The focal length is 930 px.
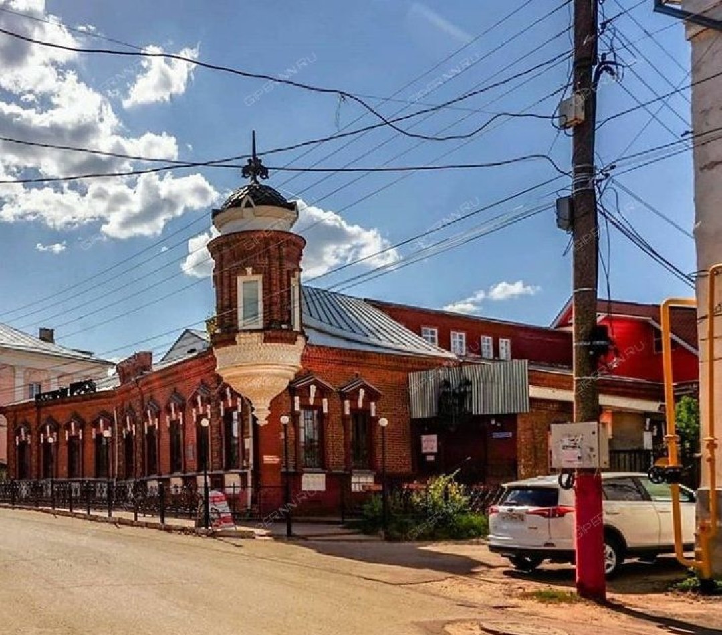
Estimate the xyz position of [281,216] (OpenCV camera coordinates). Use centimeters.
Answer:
(-228, -289, 2664)

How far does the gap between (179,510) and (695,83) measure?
1935cm

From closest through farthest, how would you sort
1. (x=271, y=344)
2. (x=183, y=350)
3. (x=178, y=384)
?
(x=271, y=344) → (x=178, y=384) → (x=183, y=350)

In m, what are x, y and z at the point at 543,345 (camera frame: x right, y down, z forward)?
(8.55, 1.31, 43.56)

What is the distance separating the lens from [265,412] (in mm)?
26062

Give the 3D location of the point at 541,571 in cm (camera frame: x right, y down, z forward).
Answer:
(305, 428, 1574)

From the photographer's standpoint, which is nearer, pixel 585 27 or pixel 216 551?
pixel 585 27

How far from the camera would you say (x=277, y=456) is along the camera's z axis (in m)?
26.2

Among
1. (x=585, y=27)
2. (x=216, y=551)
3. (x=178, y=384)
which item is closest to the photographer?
(x=585, y=27)

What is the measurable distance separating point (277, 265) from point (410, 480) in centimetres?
821

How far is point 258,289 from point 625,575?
14.3 metres

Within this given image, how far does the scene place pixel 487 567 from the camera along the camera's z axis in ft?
53.6

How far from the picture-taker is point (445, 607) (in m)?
11.9

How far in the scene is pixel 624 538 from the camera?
14.7m

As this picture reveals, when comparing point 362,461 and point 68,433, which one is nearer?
point 362,461

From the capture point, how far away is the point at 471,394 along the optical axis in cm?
2827

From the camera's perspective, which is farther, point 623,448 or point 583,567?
point 623,448

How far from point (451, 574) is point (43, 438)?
30.3 metres

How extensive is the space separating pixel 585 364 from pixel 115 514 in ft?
60.6

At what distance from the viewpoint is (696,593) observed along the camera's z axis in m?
12.7

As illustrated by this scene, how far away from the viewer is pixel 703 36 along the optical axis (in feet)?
41.8

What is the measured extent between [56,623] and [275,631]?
2.29m

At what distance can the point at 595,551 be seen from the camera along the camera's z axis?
12.3 meters
